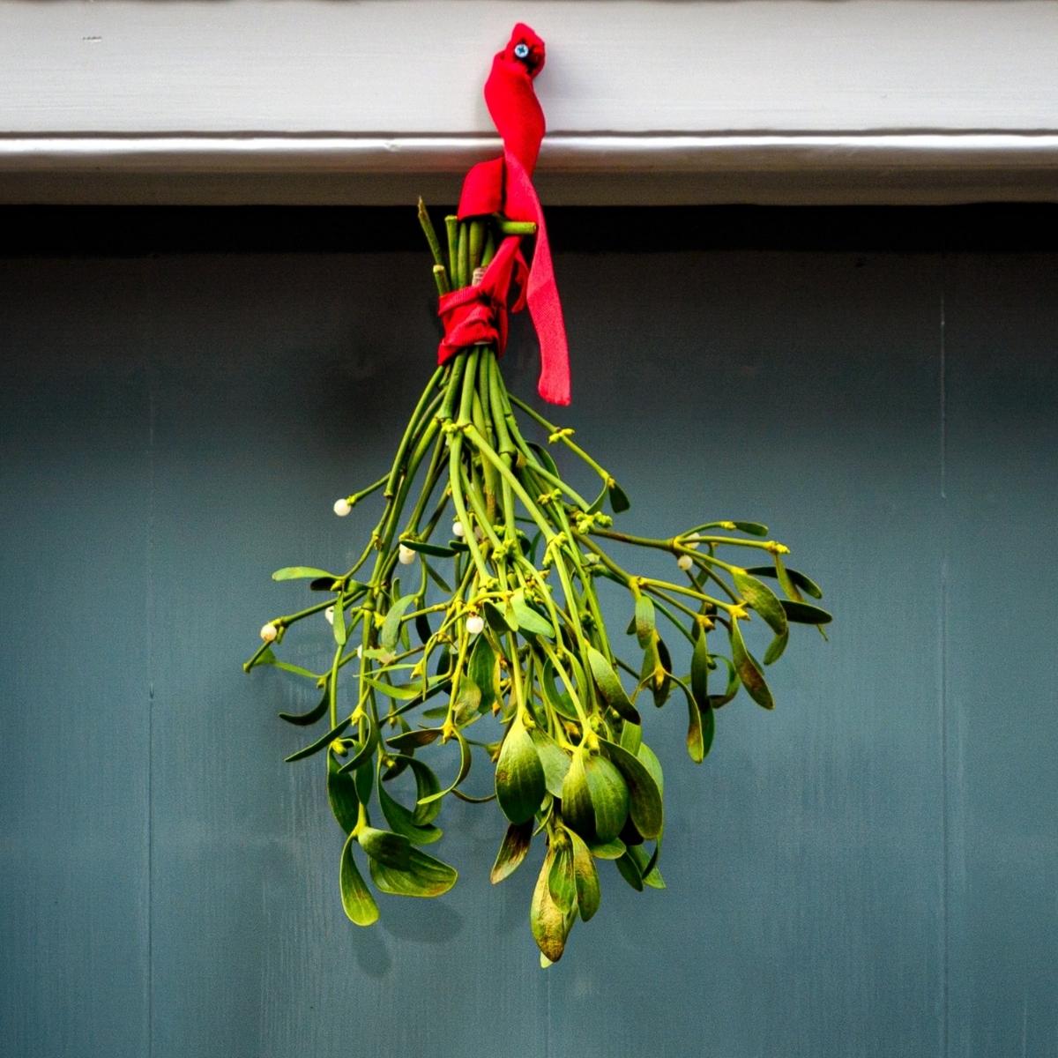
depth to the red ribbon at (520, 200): 70.8 cm
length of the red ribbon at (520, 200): 17.2 cm
